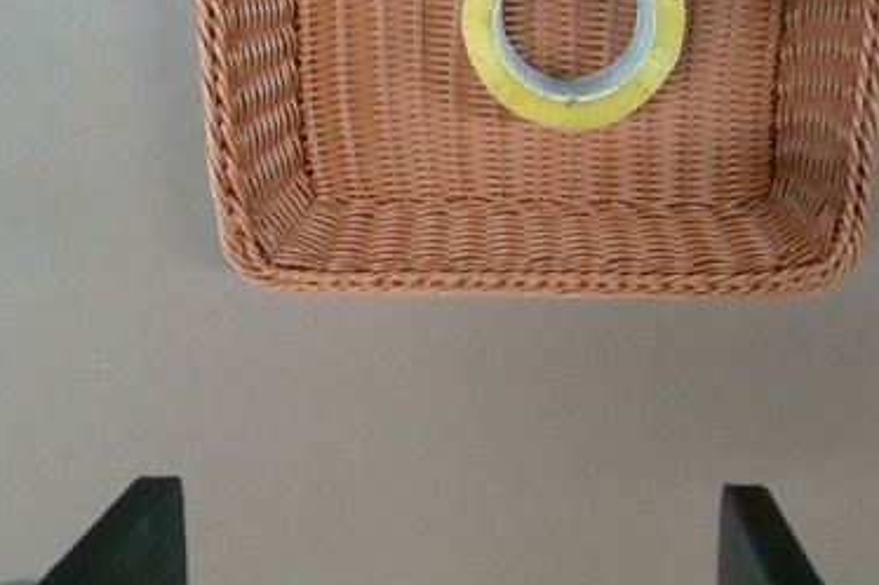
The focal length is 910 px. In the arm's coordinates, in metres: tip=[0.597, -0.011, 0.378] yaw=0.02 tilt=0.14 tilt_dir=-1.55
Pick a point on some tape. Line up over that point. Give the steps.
Tape: at (574, 15)
Going straight down, the gripper lands at: (494, 145)
Gap right in the picture ≈ 0.048 m
Gap up in the picture ≈ 0.075 m
Picture right, in the arm's axes = (cos(yaw), sin(yaw)) = (cos(0.02), sin(0.02)) = (1.000, 0.020)
Picture up, in the arm's axes = (-sin(yaw), cos(yaw)) = (-0.020, 1.000)
Move = gap right × picture right + gap up × picture up = 0.048 × (1.000, 0.020) + 0.075 × (-0.020, 1.000) = (0.046, 0.076) m
New position = tip + move = (0.597, -0.011) + (0.046, 0.076) = (0.643, 0.065) m
Length of the move = √(0.046² + 0.076²) = 0.089 m
Lined up before the move (within 0.02 m)? 0.089 ≥ 0.02, so no
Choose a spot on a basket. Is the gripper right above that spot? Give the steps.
Basket: at (250, 64)
Going straight down, the gripper lands at: (494, 145)
Gap right in the picture ≈ -0.129 m
Gap up in the picture ≈ 0.054 m
Picture right, in the arm's axes = (cos(yaw), sin(yaw)) = (cos(0.02), sin(0.02)) = (1.000, 0.020)
Picture up, in the arm's axes = (-sin(yaw), cos(yaw)) = (-0.020, 1.000)
Move = gap right × picture right + gap up × picture up = -0.129 × (1.000, 0.020) + 0.054 × (-0.020, 1.000) = (-0.130, 0.051) m
New position = tip + move = (0.597, -0.011) + (-0.130, 0.051) = (0.467, 0.040) m
Length of the move = √((-0.130)² + 0.051²) = 0.140 m
Lined up (within 0.02 m)? 0.140 ≥ 0.02, so no
